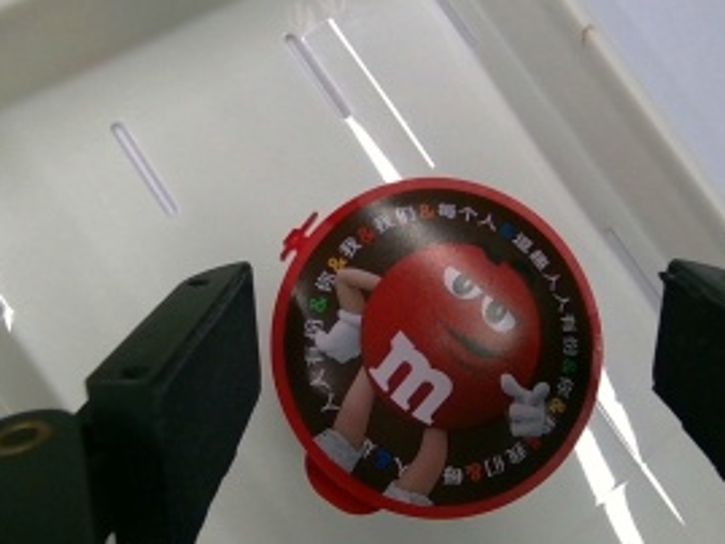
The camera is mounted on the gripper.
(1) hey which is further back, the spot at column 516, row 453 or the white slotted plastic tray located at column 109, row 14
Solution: white slotted plastic tray located at column 109, row 14
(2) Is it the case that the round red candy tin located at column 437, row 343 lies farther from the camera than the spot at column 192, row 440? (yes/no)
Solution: yes
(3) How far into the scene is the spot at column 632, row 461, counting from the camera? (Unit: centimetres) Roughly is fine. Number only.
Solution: 19
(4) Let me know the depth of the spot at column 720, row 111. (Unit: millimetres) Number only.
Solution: 219
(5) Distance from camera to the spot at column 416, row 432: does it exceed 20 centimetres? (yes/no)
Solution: no
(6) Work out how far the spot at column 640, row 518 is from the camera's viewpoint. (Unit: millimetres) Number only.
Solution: 187
